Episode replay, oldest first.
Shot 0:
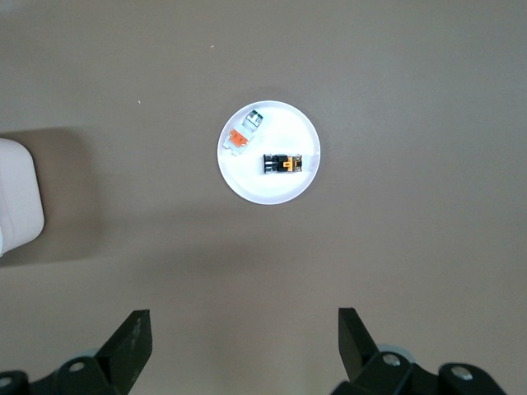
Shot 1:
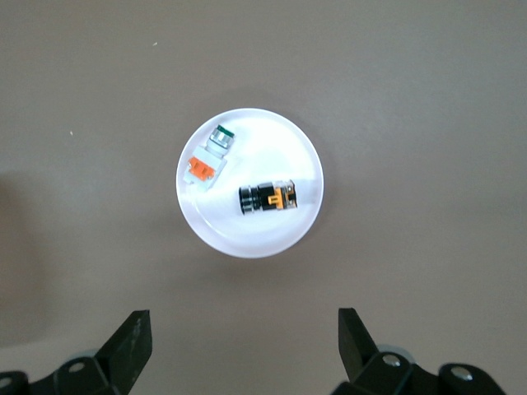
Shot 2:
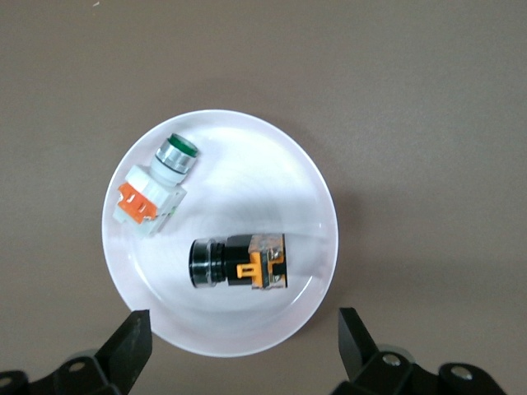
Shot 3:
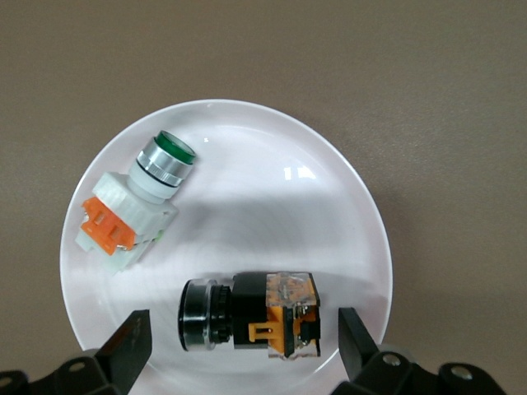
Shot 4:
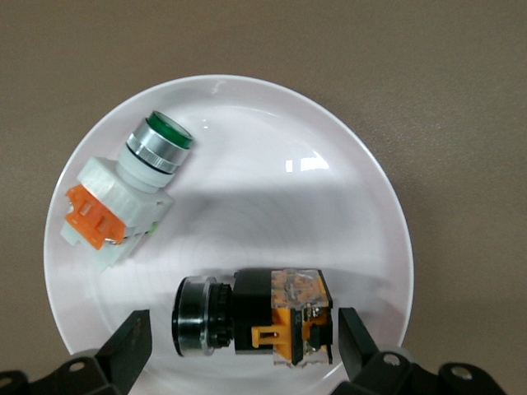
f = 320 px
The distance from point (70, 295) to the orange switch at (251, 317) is 11 cm.
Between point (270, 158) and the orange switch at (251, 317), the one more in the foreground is the orange switch at (251, 317).
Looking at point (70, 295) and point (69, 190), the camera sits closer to point (69, 190).
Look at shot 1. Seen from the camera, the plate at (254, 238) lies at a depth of 42 cm.
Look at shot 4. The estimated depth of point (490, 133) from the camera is 14 cm.
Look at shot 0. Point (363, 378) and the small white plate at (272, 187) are 50 cm apart.
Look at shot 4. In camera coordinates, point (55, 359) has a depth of 20 cm.
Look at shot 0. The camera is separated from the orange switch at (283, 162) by 55 cm.
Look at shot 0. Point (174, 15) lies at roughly 56 cm from the camera.
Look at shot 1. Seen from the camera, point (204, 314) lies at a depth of 44 cm.
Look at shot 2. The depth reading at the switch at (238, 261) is 21 cm.
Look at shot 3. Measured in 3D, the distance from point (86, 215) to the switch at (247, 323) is 11 cm.
